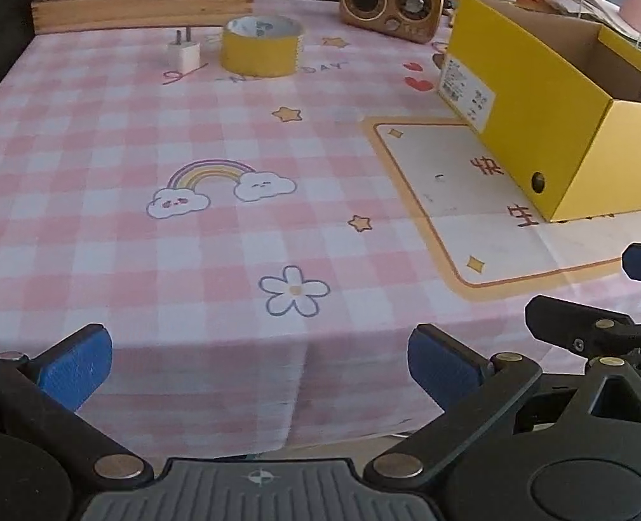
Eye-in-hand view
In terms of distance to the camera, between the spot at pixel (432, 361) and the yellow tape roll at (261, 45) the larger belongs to the yellow tape roll at (261, 45).
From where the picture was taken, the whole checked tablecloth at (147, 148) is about 13.4 inches away.
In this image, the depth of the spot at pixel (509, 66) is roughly 14.4 inches.
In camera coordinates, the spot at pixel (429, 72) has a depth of 20.5 inches.
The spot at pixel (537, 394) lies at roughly 3.5 inches from the camera.
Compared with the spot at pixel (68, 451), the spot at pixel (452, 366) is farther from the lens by 2.2 inches.
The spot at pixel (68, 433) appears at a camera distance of 2.6 inches.
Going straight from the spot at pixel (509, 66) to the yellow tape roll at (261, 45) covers 9.2 inches.
